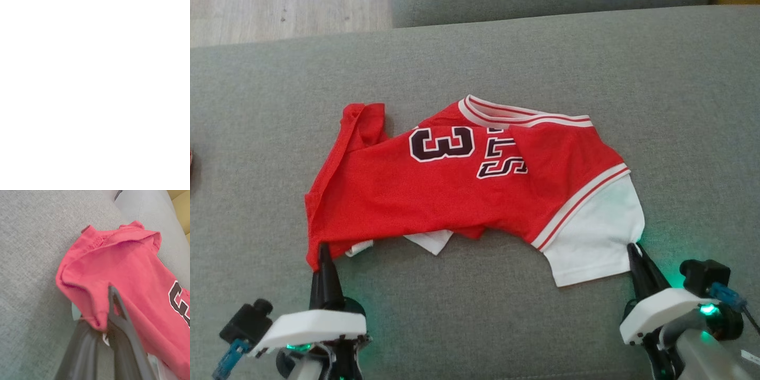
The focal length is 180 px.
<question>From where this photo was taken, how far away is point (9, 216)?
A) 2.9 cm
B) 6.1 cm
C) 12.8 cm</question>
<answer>C) 12.8 cm</answer>
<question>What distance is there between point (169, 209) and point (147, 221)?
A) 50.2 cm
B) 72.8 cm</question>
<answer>B) 72.8 cm</answer>
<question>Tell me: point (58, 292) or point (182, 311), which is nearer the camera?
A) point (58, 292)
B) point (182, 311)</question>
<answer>A) point (58, 292)</answer>
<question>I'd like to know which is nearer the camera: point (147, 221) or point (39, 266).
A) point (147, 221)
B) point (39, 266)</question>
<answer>B) point (39, 266)</answer>
